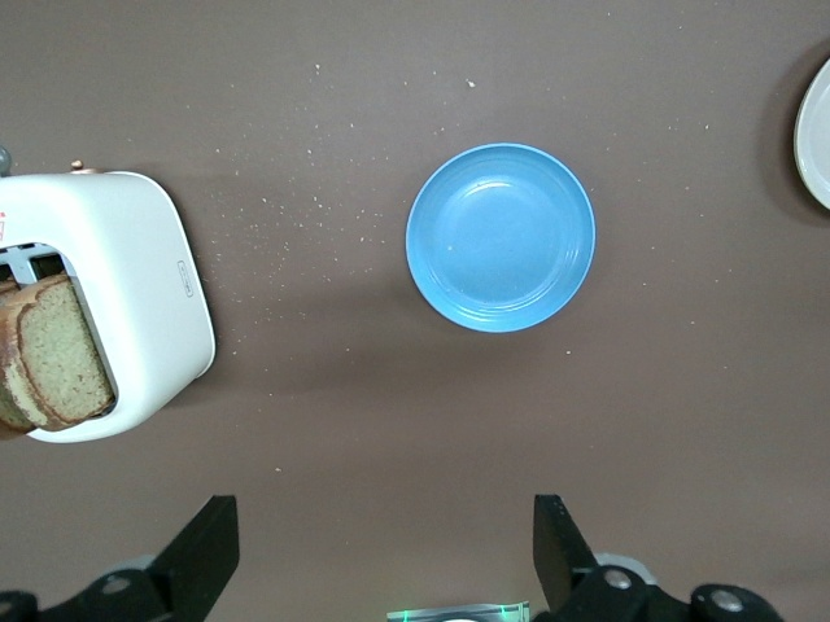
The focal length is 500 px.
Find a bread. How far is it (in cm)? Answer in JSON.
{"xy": [56, 388], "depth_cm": 35.9}
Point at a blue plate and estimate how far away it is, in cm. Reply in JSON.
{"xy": [499, 230], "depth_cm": 53.9}
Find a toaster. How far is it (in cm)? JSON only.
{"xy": [105, 227], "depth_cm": 39.8}
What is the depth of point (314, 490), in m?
0.627
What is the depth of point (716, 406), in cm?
60.7
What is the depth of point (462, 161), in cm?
50.6
